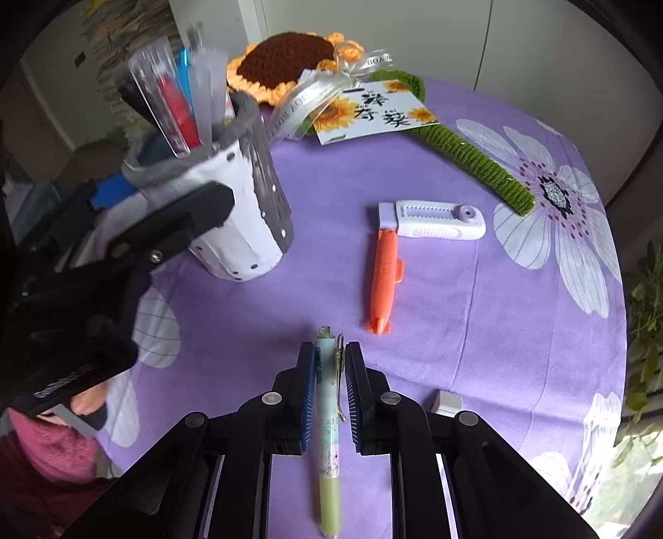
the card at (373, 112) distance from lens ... 18.8 cm.
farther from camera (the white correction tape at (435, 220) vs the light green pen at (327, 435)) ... The white correction tape.
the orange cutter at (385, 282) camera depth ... 14.1 cm.
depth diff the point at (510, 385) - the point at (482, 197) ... -5.9 cm.
